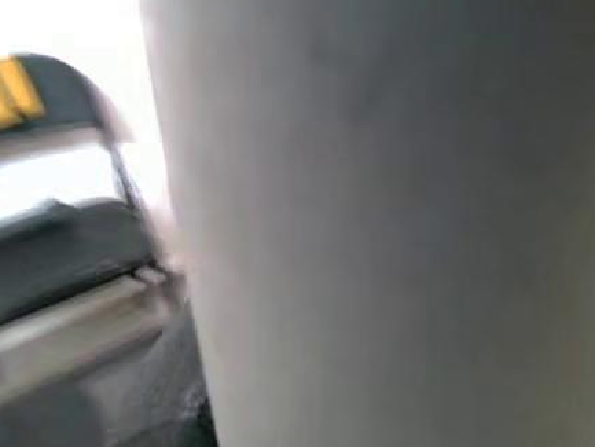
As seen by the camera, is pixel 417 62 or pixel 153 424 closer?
pixel 417 62

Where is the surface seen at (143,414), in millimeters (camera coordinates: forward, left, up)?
(67, 18, -22)

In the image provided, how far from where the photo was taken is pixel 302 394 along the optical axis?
58 millimetres

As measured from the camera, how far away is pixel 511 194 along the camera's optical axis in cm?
4.2

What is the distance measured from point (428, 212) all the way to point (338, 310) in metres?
0.01

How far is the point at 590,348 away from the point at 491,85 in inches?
1.06

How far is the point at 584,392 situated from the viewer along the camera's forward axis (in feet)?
0.17

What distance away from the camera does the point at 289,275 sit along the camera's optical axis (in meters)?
0.05

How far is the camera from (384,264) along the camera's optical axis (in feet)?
0.15

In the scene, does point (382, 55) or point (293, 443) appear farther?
point (293, 443)

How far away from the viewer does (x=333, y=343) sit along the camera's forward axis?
2.08 inches

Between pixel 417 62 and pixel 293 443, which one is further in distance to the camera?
pixel 293 443

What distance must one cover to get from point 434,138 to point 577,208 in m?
0.01

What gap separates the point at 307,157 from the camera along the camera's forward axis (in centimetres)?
4.5

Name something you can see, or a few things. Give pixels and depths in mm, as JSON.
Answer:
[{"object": "leg", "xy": [450, 189], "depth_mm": 43}]

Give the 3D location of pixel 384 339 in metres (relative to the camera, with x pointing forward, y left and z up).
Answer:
(0.051, -0.008, -0.010)

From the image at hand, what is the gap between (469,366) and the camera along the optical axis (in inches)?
1.99
